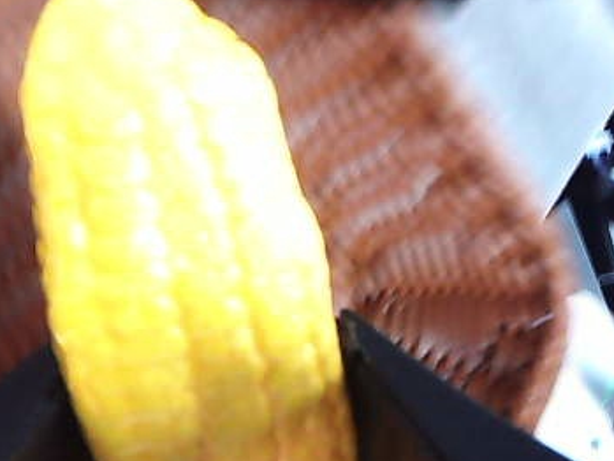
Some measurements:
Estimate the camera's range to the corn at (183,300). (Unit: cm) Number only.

11.4

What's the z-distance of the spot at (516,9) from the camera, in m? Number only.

0.562

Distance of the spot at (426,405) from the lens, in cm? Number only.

11.4

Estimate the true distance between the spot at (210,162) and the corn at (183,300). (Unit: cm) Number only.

2.0

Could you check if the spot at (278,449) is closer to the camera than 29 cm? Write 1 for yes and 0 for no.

1

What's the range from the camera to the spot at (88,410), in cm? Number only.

11.7

